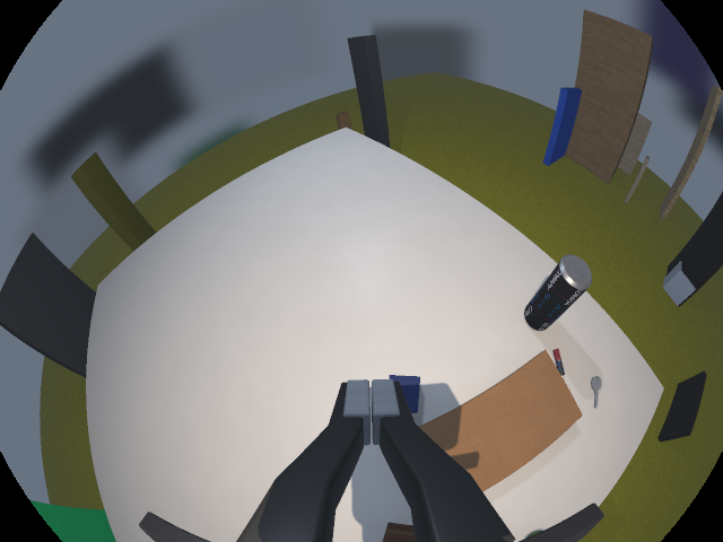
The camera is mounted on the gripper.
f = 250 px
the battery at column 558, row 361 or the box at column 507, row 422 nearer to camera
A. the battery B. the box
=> B. the box
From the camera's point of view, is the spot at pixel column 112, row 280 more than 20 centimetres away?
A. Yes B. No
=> A. Yes
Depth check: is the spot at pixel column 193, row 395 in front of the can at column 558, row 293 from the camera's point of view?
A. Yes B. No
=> B. No
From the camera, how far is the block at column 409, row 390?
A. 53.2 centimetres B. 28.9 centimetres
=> B. 28.9 centimetres
